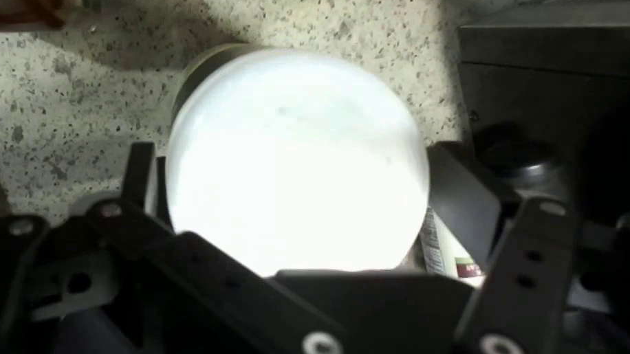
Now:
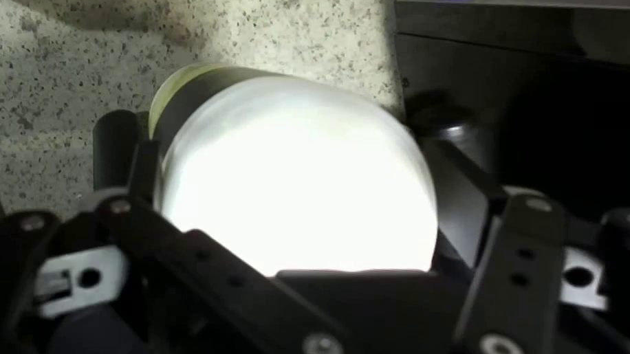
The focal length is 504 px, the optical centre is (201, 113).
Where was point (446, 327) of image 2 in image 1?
on the gripper
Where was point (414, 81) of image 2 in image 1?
[483, 114]
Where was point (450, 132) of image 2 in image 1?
[529, 171]
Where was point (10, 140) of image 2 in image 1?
[43, 192]
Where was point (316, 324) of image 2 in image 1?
on the gripper
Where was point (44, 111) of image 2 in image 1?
[79, 159]
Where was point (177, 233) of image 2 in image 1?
on the gripper
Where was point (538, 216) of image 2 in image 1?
on the gripper
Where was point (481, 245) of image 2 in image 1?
on the gripper
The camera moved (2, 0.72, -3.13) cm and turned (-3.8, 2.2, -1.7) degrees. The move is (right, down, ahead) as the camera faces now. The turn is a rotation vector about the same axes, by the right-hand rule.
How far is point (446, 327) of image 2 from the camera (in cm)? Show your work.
In image 1: it moves with the camera, so can't triangulate
Estimated depth ≈ 8.4 cm
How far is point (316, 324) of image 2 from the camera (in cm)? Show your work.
In image 1: it moves with the camera, so can't triangulate
Estimated depth ≈ 7.4 cm
